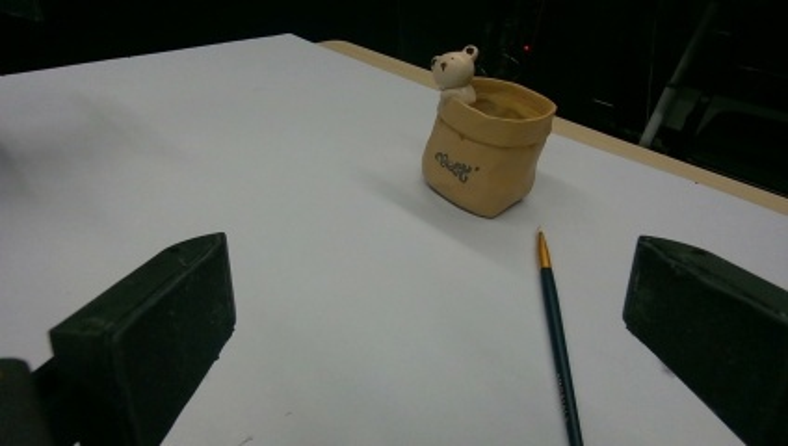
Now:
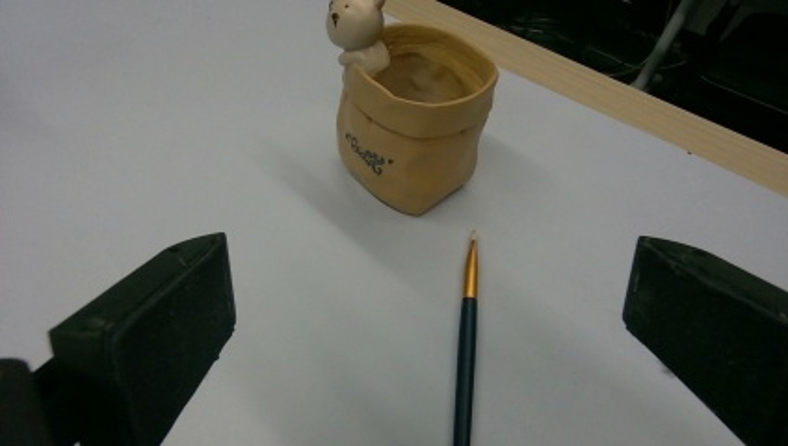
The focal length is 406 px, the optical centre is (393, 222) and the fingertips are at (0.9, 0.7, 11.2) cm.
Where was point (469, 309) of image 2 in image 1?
[547, 276]
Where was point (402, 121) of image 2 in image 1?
[491, 133]
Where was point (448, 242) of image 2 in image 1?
[517, 236]
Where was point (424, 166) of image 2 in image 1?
[502, 172]
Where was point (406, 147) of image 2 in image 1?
[491, 155]
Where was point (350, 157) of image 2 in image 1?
[438, 172]
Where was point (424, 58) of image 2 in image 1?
[492, 103]
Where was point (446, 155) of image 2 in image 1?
[518, 165]
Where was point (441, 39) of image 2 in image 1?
[506, 89]
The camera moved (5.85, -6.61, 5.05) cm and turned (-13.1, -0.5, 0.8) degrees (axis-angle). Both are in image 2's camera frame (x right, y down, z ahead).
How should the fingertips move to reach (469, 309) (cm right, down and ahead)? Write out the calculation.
Same point in image 1: (547, 276)
Lens distortion: small
With the camera's turn undone = (547, 276) rotated by (13.1, 0.5, -0.8) degrees = (551, 181)
Parallax in y = 181 - 309 = -128 px
Pixels from centre = 181 - 222 = -41 px
Depth = (focal length * move down - pixels from centre * move ahead) / parallax = (406 * (-6.61) - (-41) * 5.05) / (-128) = (-2683.66 - (-207.05)) / (-128) = -2476.61 / (-128) = 19.3 cm
Right of the camera = (x - centre x) * depth / focal length = (469 - 393) * 19.3 / 406 = 3.6 cm
Down from the camera = (y - centre y) * depth / focal length = (309 - 222) * 19.3 / 406 = 4.1 cm
From the fingertips = (right, down, depth) - fingertips = (3.6, 4.1, 19.3) - (0.9, 0.7, 11.2) = (2.7, 3.4, 8.1) cm
Between the fingers? no
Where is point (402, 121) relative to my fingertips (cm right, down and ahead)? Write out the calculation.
Same point in image 1: (491, 133)
Lens distortion: small
With the camera's turn undone = (491, 133) rotated by (13.1, 0.5, -0.8) degrees = (501, 27)
Parallax in x = 501 - 402 = 99 px
Pixels from centre = 501 - 393 = 108 px
Depth = (focal length * move right - pixels from centre * move ahead) / parallax = (406 * 5.85 - 108 * 5.05) / 99 = (2375.1 - 545.4) / 99 = 1829.7 / 99 = 18.5 cm
Right of the camera = (x - centre x) * depth / focal length = (402 - 393) * 18.5 / 406 = 0.4 cm
Down from the camera = (y - centre y) * depth / focal length = (121 - 222) * 18.5 / 406 = -4.6 cm
From the fingertips = (right, down, depth) - fingertips = (0.4, -4.6, 18.5) - (0.9, 0.7, 11.2) = (-0.5, -5.3, 7.3) cm
Between the fingers? no
